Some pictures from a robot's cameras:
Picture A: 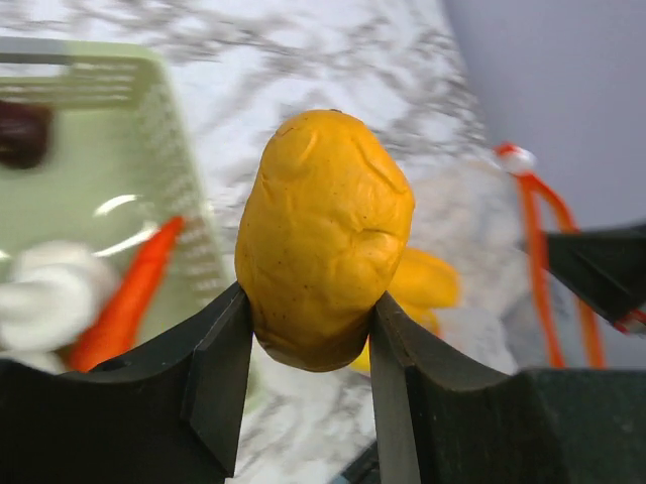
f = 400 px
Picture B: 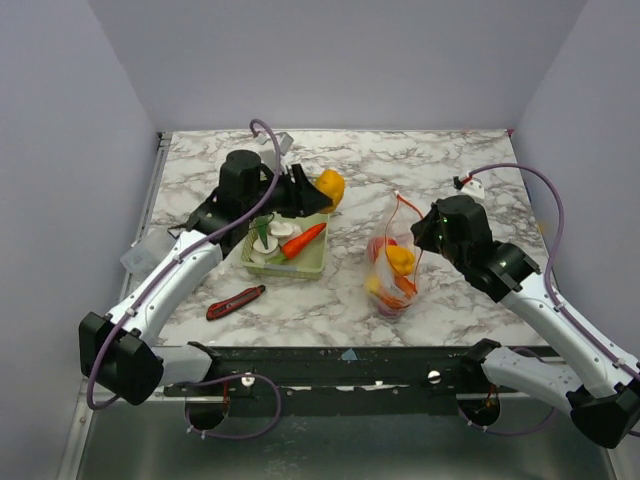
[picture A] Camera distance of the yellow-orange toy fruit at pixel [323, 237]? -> Approximately 4.3 inches.
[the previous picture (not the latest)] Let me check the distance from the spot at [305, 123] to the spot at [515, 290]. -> Approximately 27.4 inches.
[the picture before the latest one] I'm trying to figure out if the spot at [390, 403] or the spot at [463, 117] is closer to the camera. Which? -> The spot at [390, 403].
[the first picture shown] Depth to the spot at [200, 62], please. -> Approximately 16.5 inches.
